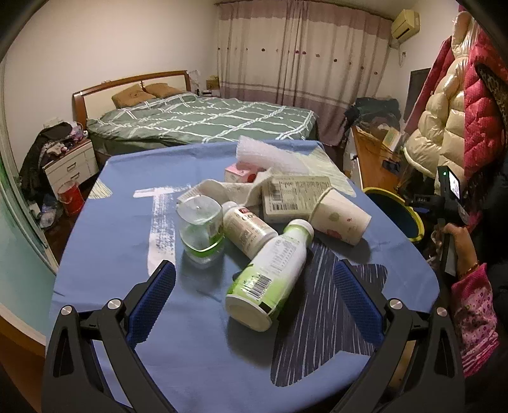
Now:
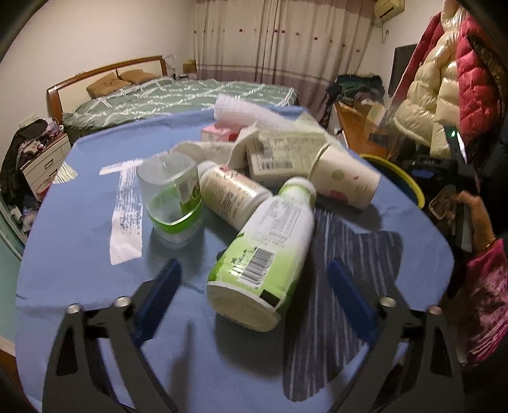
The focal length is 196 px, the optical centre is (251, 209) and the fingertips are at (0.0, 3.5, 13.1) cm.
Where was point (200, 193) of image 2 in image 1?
[223, 229]
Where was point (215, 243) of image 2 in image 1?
[232, 267]
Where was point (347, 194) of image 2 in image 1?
[341, 233]
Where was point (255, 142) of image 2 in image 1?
[269, 186]
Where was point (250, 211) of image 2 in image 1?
[260, 246]
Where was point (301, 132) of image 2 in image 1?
[309, 176]
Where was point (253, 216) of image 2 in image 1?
[261, 250]
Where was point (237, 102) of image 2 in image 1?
[256, 145]
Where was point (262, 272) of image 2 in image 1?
[262, 290]
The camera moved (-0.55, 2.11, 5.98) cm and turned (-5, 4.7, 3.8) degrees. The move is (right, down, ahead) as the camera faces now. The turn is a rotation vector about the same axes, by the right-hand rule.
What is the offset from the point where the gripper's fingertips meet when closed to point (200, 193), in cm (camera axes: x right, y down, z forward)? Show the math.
Same point in image 1: (223, 229)
Lens distortion: small
Without the rotation = (223, 229) rotated by (5, -4.7, -3.8) degrees = (207, 214)
Shift in y = 214 - 193 = 21 px
Pixels from centre = 214 - 209 = 5 px
Depth = (focal length * move down - pixels from centre * move ahead) / shift = (196 * 2.11 - 5 * 5.98) / 21 = (413.56 - 29.9) / 21 = 383.66 / 21 = 18.3 cm
Right of the camera = (x - centre x) * depth / focal length = (200 - 251) * 18.3 / 196 = -4.8 cm
Down from the camera = (y - centre y) * depth / focal length = (193 - 209) * 18.3 / 196 = -1.5 cm
Offset = (right, down, depth) - fingertips = (-4.8, -1.5, 18.3) - (0.0, 3.5, 13.1) = (-4.8, -5.0, 5.2) cm
Between the fingers? no
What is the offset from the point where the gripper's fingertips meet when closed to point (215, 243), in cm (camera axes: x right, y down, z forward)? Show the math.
Same point in image 1: (232, 267)
Lens distortion: small
Without the rotation = (232, 267) rotated by (5, -4.7, -3.8) degrees = (220, 251)
Shift in y = 251 - 243 = 8 px, too small to triangulate
Depth: about 18.0 cm
Right of the camera = (x - centre x) * depth / focal length = (215 - 251) * 18.0 / 196 = -3.3 cm
Down from the camera = (y - centre y) * depth / focal length = (243 - 209) * 18.0 / 196 = 3.1 cm
Offset = (right, down, depth) - fingertips = (-3.3, 3.1, 18.0) - (0.0, 3.5, 13.1) = (-3.3, -0.4, 4.9) cm
Between the fingers? no
